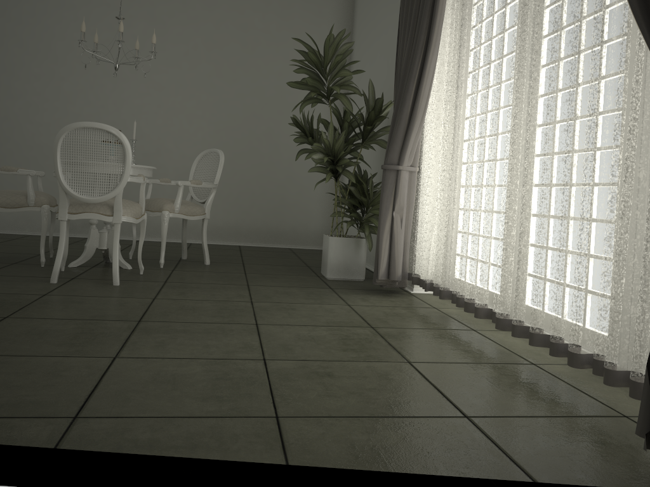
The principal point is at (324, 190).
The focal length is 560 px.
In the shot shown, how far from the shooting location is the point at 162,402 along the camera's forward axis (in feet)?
5.82

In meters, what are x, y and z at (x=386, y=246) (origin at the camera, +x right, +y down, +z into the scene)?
(0.44, 0.40, 4.02)

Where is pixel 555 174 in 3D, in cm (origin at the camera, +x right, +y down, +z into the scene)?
(100, -7, 242)

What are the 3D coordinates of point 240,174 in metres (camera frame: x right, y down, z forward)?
(-1.05, -0.20, 7.01)

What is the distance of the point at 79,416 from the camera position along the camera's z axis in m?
1.62

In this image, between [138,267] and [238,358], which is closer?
[238,358]

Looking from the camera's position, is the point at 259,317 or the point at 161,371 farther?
the point at 259,317

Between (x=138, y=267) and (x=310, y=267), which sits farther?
(x=310, y=267)

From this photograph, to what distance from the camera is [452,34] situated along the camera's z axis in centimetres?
369

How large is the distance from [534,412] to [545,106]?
4.45ft

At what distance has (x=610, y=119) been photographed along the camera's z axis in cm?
212

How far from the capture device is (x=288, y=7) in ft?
23.3

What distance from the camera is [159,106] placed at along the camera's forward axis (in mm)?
6839

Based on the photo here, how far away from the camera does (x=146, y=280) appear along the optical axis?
399 centimetres

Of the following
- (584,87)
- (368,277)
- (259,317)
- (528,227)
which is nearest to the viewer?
(584,87)

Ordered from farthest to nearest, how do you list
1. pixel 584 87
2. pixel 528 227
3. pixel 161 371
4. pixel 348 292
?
pixel 348 292, pixel 528 227, pixel 584 87, pixel 161 371

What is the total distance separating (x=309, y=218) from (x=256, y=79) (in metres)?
1.88

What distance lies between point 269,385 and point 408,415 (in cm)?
51

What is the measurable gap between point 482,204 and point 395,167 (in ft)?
3.44

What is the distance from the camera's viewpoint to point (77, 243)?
19.8 ft

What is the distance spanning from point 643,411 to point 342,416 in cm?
84

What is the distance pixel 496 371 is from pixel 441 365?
22 centimetres

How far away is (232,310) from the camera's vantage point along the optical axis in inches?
126
